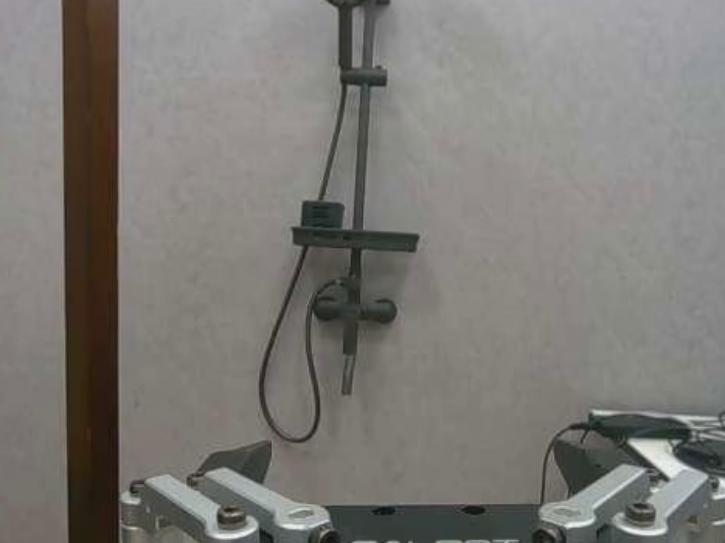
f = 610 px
How far is the spot at pixel column 53, row 247 from me, looking through this camera? Reply in plain English.
Answer:
In camera coordinates, the spot at pixel column 53, row 247 has a depth of 1.53 metres.
How far is the spot at pixel column 556, row 410 from the spot at pixel column 441, row 120? Reply in plain English.
Answer:
A straight line from the spot at pixel column 556, row 410 to the spot at pixel column 441, row 120 would be 0.75 metres long.
Find the depth of the spot at pixel column 441, row 120. Reply in plain English.
Answer:
The range from the camera to the spot at pixel column 441, row 120 is 1.46 metres.
How far away does the spot at pixel column 135, row 245 sit from the point where this was shot? Reply in plain English.
Answer:
Seen from the camera, the spot at pixel column 135, row 245 lies at a depth of 1.52 metres.
Work out how far the spot at pixel column 0, row 87 is from the camera's viewpoint. Reply in plain English.
Answer:
From the viewpoint of this photo, the spot at pixel column 0, row 87 is 1.53 metres away.
What's the camera's distance to the spot at pixel column 497, row 166? Reply in plain English.
Answer:
Measured from the camera, the spot at pixel column 497, row 166 is 1.46 metres away.
